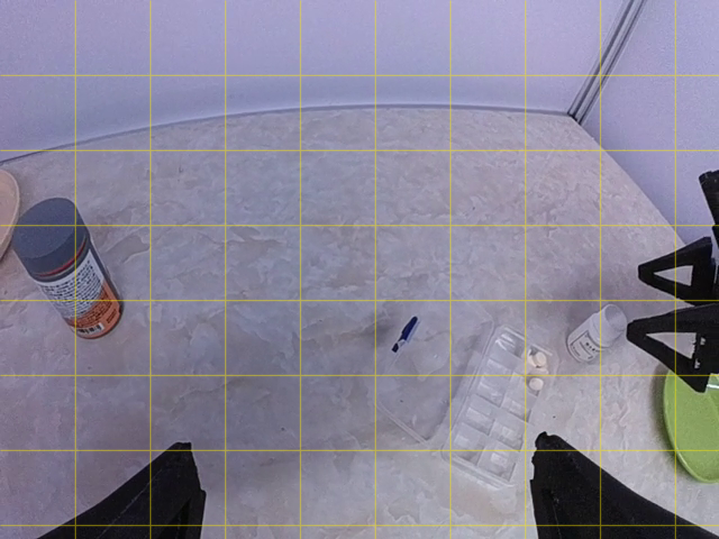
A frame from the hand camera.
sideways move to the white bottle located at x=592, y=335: right 20.8 cm
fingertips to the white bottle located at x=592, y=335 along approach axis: 19.2 cm
